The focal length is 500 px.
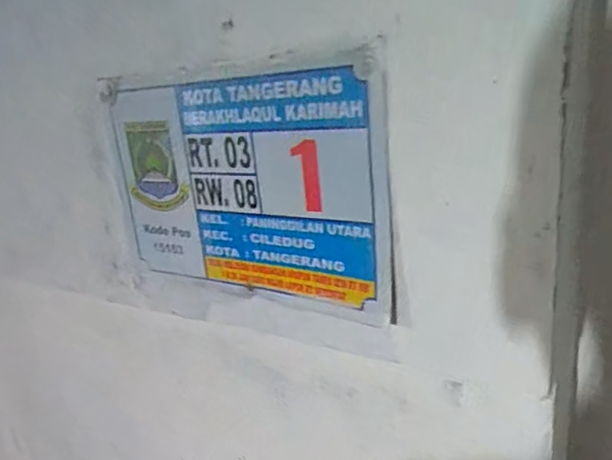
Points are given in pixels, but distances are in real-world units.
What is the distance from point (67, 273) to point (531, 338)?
0.822 meters

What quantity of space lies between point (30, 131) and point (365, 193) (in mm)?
584

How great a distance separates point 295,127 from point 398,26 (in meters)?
0.087

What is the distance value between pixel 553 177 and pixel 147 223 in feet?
1.028

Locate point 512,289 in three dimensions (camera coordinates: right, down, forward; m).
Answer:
(0.112, 0.033, 0.273)

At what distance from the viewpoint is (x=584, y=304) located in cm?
35.8

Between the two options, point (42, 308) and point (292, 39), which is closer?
point (292, 39)

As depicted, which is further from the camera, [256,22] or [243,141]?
[243,141]

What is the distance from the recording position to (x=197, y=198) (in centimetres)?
38.6

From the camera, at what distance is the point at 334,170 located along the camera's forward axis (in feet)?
1.026

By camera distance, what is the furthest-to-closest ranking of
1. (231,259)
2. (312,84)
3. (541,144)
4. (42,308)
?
(42,308) → (231,259) → (312,84) → (541,144)

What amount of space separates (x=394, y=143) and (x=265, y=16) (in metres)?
0.114

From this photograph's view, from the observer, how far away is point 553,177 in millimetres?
245

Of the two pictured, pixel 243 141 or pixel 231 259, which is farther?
pixel 231 259

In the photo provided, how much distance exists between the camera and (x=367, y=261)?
31.8 centimetres

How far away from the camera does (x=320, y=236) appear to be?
1.100ft

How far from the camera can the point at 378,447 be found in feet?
1.347

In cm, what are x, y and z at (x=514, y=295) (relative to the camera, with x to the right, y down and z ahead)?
(11.3, 3.6, 27.3)

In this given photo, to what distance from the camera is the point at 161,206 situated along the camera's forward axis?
0.411m

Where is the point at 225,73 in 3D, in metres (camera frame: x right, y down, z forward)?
(-0.054, -0.105, 0.337)

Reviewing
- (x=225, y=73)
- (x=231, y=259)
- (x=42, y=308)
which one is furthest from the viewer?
(x=42, y=308)

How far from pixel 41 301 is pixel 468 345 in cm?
84.5

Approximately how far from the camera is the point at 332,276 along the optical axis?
0.339m
